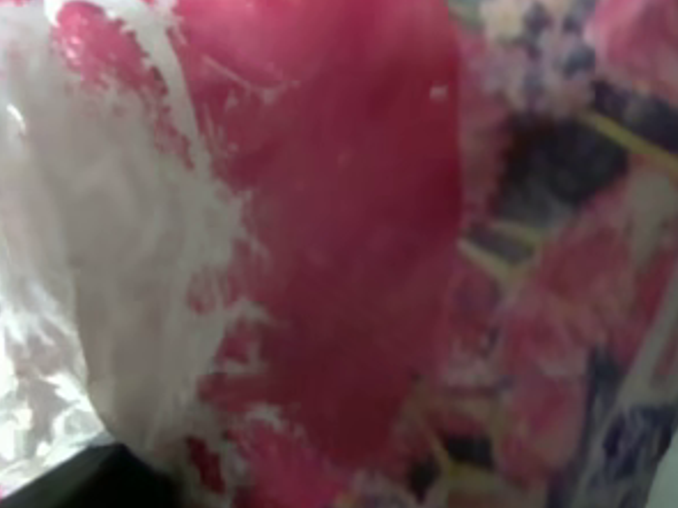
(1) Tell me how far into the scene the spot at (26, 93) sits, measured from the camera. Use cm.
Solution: Roughly 6.2 cm.
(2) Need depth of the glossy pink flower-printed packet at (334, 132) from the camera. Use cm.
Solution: Roughly 5.3 cm.
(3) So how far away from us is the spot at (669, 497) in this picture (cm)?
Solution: Roughly 11.5 cm.
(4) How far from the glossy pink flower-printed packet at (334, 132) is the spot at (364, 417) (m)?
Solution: Roughly 0.024 m.
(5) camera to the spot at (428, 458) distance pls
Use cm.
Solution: Roughly 6.1 cm.
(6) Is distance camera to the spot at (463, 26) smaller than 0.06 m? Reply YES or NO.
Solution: YES.
